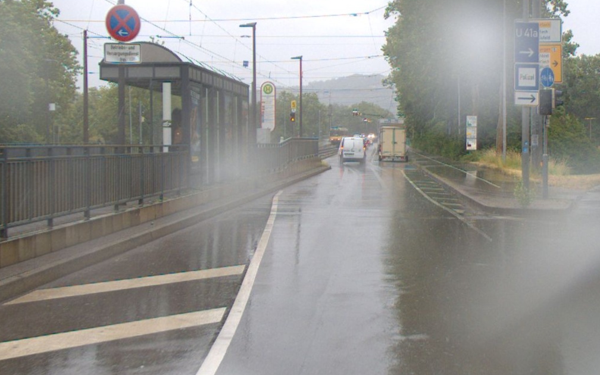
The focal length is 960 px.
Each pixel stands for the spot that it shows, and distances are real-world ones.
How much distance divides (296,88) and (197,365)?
165ft

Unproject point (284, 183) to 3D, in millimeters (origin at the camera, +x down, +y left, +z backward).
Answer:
(-156, 523, -32912)

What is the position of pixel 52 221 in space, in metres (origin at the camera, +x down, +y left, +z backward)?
(0.39, 3.05, -12.32)

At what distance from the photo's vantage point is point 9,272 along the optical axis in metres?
10.3

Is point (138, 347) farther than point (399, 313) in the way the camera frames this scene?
No

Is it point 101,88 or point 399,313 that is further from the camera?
point 101,88

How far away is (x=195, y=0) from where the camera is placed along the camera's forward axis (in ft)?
52.9

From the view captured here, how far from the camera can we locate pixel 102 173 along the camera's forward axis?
14286mm

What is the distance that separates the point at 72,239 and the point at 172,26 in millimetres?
4839

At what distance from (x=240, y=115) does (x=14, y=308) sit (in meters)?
18.2

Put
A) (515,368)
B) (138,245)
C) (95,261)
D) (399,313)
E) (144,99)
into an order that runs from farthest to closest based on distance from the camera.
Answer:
(515,368)
(144,99)
(138,245)
(95,261)
(399,313)

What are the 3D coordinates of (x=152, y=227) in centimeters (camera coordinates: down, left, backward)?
(60, 234, -1567)

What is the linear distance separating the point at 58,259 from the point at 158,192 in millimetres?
6028

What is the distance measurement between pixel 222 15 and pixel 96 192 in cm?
387

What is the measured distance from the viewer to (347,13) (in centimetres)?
2192

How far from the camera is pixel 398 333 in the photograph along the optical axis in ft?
26.4

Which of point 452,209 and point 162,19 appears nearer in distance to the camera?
point 162,19

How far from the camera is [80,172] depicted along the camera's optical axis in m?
13.3

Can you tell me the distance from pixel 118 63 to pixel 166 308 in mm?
7739

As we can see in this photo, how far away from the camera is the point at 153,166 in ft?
55.3

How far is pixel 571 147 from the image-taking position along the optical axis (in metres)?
65.3

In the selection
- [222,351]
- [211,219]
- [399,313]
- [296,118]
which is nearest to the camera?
[222,351]

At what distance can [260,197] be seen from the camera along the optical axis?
26.1 m
